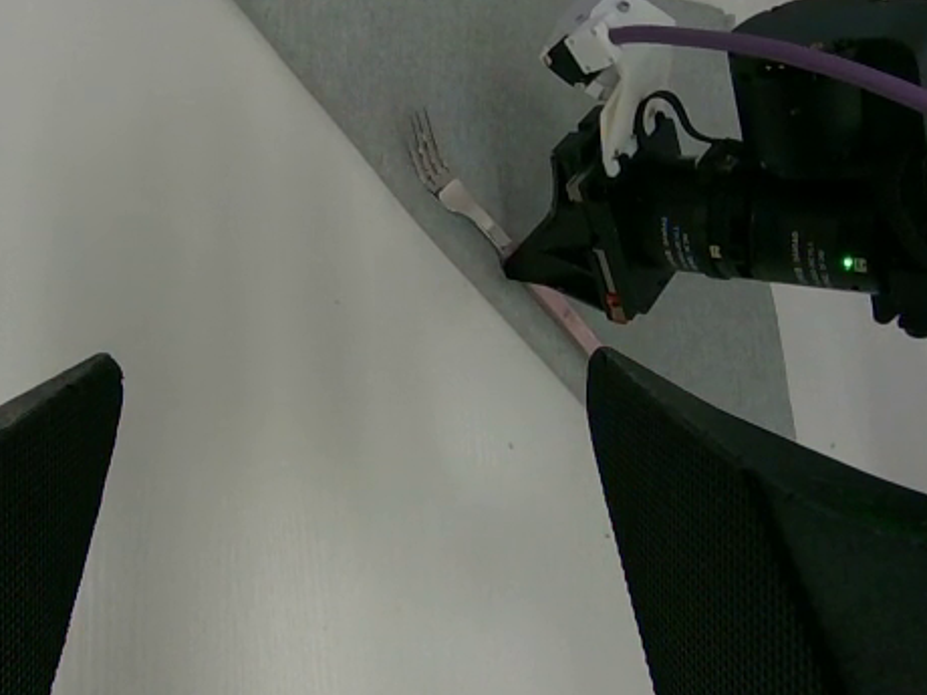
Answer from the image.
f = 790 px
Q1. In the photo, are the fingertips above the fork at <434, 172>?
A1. no

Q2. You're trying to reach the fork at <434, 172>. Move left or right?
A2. right

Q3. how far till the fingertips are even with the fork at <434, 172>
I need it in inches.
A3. 10.6

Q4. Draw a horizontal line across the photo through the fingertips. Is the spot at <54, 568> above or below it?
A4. below

